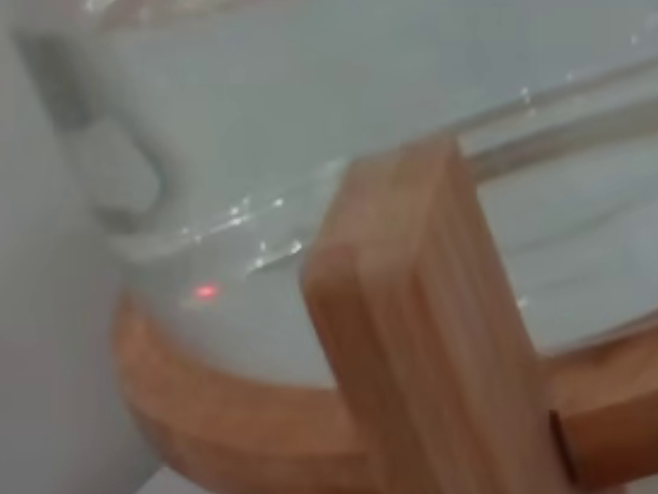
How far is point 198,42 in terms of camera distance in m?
0.19

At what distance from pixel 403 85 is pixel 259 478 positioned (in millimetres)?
61

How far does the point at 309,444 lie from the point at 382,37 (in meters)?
0.06

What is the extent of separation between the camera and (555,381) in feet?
0.64

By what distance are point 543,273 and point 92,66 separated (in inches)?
2.72

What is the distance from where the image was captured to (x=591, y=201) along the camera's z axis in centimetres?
19.6

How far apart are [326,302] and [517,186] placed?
4.8cm

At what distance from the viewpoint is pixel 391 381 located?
6.30 inches

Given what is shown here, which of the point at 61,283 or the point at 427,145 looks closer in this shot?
the point at 427,145

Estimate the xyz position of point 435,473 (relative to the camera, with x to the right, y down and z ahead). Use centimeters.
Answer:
(1.2, 2.5, 16.5)

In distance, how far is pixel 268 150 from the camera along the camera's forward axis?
0.20 meters

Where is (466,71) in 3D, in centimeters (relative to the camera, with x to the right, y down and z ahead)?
(1.8, -2.3, 18.8)

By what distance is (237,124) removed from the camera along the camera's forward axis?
0.648ft

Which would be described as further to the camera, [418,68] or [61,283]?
[61,283]

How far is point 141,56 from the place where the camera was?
199 mm

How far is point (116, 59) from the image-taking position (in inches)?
7.95

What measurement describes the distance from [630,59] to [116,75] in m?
0.07

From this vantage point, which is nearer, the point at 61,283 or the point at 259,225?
the point at 259,225

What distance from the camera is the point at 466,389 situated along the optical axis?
163mm

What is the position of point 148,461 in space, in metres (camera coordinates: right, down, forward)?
(-0.053, 0.063, 0.433)

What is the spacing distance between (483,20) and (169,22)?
1.65 inches
